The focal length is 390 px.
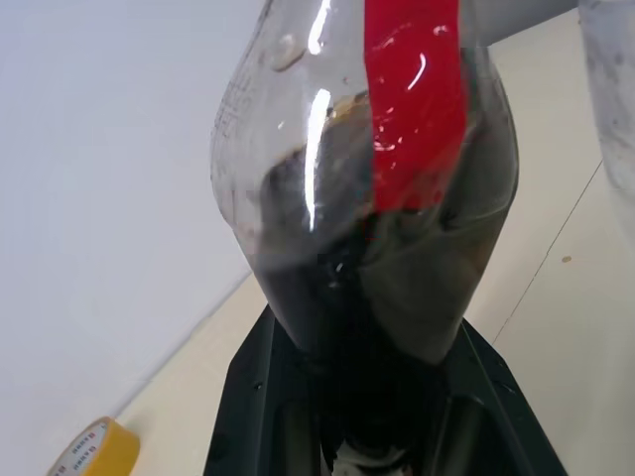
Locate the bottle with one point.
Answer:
[367,178]

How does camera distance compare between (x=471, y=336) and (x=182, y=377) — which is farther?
(x=182, y=377)

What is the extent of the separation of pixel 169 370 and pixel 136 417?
6.3 cm

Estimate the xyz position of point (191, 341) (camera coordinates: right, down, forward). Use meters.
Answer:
(-0.163, 0.133, 0.508)

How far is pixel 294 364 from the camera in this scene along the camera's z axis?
0.066 meters

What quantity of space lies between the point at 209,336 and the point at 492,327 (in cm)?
35.2

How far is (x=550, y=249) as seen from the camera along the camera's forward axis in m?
0.263

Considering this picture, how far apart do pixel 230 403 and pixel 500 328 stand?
221 millimetres

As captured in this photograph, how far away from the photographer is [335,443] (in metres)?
0.067

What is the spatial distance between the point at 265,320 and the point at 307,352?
0.045ft

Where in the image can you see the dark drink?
[357, 288]

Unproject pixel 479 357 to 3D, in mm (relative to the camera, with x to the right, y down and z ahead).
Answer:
(29, 21, 69)

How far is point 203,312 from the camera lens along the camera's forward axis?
1.738 feet

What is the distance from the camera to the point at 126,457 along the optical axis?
37.3 cm

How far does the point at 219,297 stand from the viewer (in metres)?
0.539

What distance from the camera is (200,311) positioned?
1.730ft

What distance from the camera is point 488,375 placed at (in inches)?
2.58
